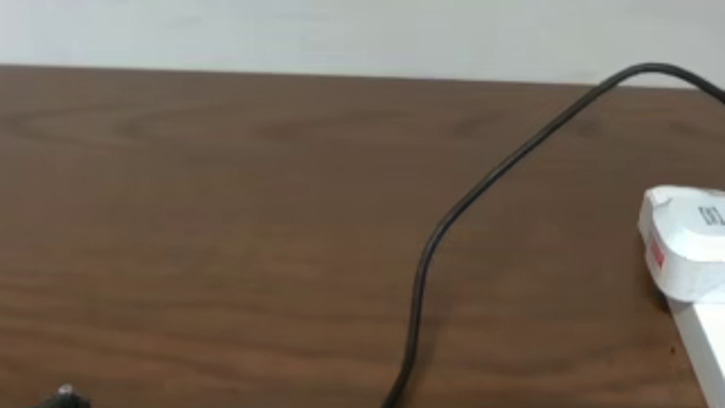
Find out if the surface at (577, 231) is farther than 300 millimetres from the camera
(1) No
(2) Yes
(2) Yes

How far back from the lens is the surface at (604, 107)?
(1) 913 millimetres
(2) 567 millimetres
(2) 567 millimetres

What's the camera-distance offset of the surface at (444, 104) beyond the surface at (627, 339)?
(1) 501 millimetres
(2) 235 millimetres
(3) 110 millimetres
(2) 235 millimetres

